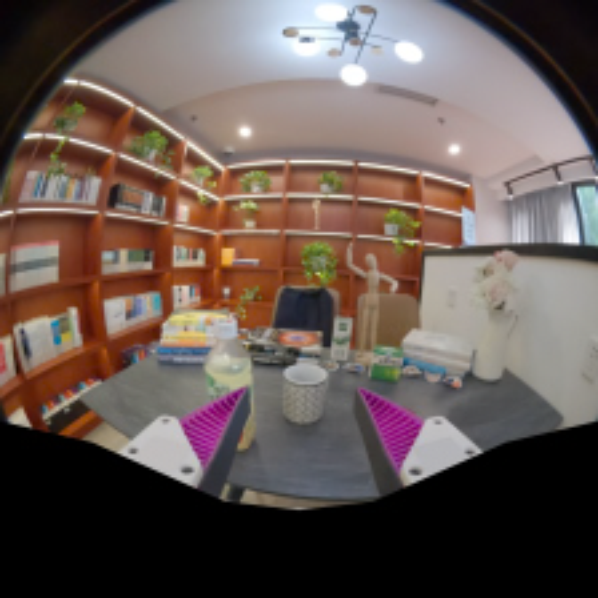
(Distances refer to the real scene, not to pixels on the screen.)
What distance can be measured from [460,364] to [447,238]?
2507 mm

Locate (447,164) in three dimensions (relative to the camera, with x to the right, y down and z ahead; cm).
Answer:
(180.5, -164.4, 206.6)

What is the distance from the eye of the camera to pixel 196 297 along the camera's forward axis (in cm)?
264.2

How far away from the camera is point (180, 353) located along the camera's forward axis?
59.8 centimetres

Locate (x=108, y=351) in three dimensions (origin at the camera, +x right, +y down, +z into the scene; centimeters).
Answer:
(-154.3, 42.8, 133.8)

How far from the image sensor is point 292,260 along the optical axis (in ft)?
9.025

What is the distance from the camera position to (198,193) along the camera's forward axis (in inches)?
85.96

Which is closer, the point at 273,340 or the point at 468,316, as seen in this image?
the point at 273,340

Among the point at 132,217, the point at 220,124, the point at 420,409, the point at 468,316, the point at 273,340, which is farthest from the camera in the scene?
the point at 220,124

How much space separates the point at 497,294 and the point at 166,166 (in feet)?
7.414

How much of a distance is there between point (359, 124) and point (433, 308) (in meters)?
1.827

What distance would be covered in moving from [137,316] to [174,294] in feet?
1.810

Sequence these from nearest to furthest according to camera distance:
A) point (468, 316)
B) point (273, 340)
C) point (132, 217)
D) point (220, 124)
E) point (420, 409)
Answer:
point (420, 409)
point (273, 340)
point (468, 316)
point (132, 217)
point (220, 124)

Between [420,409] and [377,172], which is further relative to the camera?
[377,172]

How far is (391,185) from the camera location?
244.2 cm

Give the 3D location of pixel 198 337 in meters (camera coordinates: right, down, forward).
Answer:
(-0.301, 0.119, 0.640)

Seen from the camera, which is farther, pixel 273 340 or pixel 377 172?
pixel 377 172

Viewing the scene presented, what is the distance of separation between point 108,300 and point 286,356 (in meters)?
1.587

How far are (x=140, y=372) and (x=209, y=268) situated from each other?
2.437 meters

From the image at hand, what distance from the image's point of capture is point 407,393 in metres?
0.492

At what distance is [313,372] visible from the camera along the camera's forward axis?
43.7 centimetres

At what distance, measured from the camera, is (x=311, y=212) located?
103.47 inches

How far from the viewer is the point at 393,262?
255.6 cm
